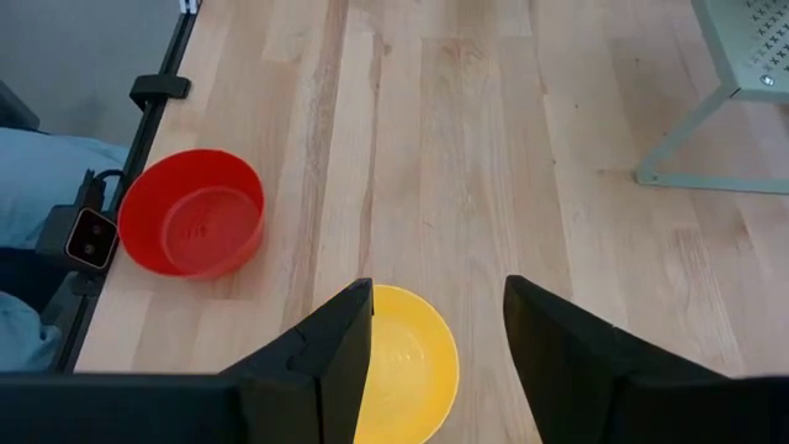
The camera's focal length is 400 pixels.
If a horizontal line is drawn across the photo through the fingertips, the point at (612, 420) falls below it.
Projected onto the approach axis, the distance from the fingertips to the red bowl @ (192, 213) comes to 26.2 centimetres.
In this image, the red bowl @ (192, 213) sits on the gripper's left.
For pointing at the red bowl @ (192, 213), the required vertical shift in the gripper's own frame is down.
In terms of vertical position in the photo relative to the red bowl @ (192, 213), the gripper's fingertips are further down.
